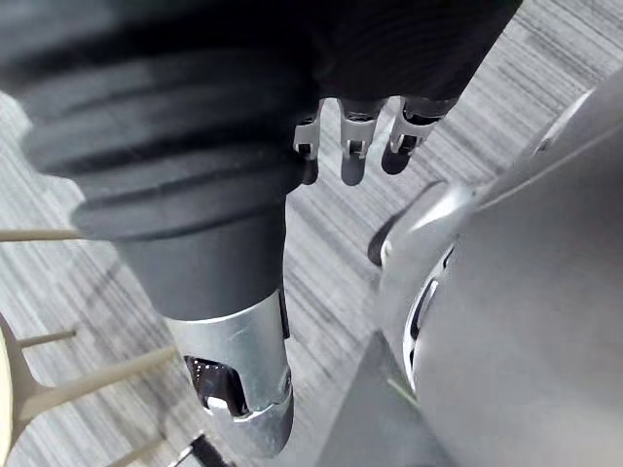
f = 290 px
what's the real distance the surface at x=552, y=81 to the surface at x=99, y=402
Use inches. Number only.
50.1

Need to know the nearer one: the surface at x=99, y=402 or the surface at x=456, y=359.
surface at x=456, y=359

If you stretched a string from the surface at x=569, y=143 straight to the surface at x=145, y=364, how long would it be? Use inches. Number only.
22.9

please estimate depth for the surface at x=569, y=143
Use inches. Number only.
4.3

